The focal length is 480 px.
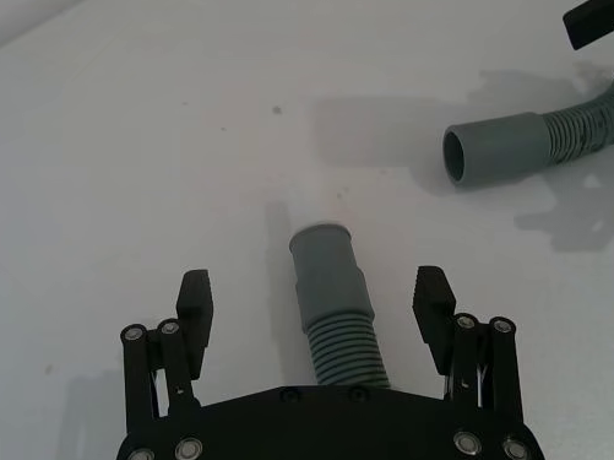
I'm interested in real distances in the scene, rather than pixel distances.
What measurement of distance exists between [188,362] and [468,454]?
0.075m

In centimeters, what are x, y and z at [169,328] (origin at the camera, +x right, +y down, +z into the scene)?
(-4.0, 2.9, 14.0)

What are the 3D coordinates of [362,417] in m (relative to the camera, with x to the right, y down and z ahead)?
(0.012, 0.040, 0.102)

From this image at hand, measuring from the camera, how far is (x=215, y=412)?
103 millimetres

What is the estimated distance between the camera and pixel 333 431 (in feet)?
0.326

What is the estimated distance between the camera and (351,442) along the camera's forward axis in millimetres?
97

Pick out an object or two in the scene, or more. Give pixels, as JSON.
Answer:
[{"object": "elbow cuff", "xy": [326, 261]}]

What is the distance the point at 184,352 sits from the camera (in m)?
0.132

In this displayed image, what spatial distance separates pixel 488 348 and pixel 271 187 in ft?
0.367

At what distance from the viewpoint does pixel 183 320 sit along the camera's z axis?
0.470ft

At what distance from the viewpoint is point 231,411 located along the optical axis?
0.103 metres

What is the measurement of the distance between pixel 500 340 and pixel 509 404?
2.0 cm

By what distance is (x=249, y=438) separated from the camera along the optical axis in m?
0.097

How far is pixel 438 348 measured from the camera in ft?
0.460
